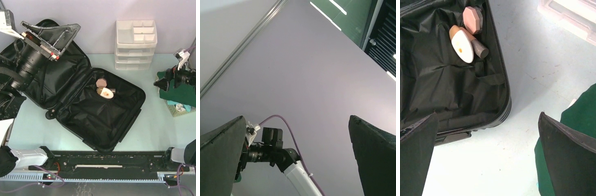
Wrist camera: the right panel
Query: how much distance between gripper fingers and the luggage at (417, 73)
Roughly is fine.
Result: Around 40 cm
